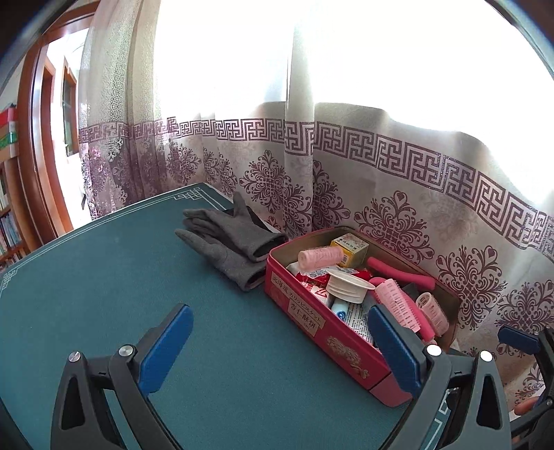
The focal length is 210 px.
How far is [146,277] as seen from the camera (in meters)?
0.299

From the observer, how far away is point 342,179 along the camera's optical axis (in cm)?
31.7

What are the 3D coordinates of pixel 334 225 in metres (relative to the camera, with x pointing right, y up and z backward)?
(0.098, 0.031, -0.370)

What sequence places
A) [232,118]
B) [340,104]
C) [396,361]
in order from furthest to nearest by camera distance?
[232,118]
[340,104]
[396,361]

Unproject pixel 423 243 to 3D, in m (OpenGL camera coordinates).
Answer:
(0.209, 0.000, -0.259)

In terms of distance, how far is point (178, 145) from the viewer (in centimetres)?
54.8

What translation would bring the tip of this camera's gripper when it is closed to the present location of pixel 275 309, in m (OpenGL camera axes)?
(-0.006, -0.054, -0.143)

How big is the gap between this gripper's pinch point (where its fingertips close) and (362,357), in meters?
0.114

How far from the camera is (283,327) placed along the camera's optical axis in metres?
0.252

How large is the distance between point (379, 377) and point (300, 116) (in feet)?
1.037

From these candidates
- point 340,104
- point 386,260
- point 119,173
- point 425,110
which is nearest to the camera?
point 425,110

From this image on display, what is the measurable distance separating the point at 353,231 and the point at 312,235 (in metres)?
0.081

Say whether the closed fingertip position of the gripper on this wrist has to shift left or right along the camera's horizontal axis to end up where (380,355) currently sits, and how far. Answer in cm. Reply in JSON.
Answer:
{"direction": "right", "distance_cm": 8.7}

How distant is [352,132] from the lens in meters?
0.269

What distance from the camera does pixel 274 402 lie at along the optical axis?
174 mm

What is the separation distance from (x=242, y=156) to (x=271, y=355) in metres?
0.384

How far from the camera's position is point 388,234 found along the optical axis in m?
0.300

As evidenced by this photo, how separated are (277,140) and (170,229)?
0.286m

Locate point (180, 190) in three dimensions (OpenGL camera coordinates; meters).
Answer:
(-0.291, 0.155, -0.564)

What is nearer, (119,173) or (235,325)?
(235,325)

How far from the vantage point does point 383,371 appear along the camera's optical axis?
151 mm

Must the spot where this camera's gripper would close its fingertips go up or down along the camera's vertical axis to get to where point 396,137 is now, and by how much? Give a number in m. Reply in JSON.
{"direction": "up", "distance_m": 0.166}

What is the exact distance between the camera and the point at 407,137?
0.666 feet

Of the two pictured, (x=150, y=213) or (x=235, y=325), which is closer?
(x=235, y=325)

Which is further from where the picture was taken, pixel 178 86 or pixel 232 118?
pixel 178 86

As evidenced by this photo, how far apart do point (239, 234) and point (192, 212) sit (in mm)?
109

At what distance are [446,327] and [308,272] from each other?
0.716ft
